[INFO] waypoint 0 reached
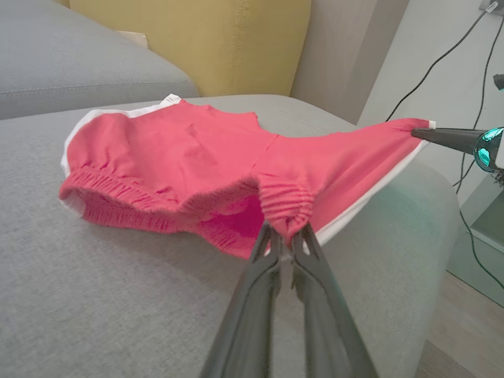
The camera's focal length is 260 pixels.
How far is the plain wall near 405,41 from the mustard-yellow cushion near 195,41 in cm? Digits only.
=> 69.5
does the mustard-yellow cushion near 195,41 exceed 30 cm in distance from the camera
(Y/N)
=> Y.
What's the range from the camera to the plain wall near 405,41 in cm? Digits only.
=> 83.4
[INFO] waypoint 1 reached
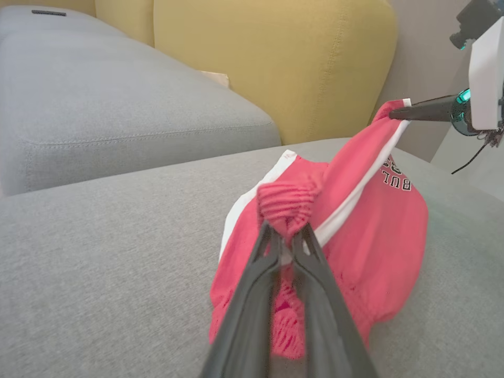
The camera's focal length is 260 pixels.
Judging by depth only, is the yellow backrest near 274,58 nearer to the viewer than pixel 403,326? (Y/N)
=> N.
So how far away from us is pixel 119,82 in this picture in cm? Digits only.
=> 62.4
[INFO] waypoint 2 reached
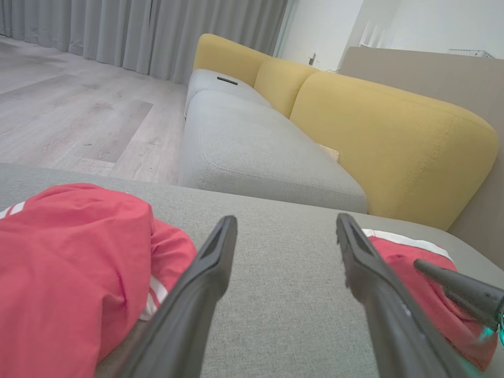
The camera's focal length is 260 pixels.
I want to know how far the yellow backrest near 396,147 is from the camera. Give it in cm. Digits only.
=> 77.8
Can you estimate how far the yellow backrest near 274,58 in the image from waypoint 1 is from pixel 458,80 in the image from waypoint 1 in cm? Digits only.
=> 51.6
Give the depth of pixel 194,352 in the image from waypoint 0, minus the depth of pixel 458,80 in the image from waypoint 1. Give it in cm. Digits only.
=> -49.3
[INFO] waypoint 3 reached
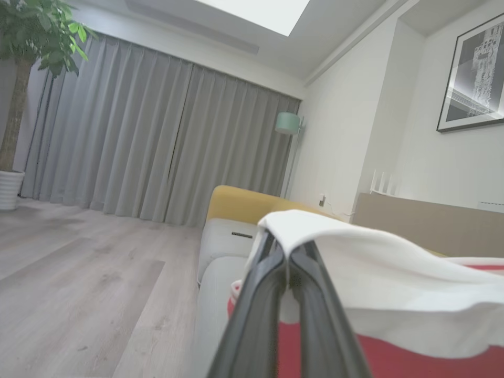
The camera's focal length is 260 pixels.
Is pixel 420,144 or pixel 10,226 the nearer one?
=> pixel 420,144
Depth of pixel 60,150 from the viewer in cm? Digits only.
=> 321.2
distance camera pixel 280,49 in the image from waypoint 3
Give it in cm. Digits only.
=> 306.3
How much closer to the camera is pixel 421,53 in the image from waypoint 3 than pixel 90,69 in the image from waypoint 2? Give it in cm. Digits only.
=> 92.6
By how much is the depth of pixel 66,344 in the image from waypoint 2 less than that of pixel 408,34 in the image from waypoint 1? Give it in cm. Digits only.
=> 54.9
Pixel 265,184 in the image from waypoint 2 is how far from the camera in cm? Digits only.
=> 67.4
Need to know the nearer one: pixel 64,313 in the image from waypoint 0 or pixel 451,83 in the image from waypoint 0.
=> pixel 64,313 in the image from waypoint 0
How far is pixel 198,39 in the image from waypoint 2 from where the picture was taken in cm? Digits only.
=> 326.5
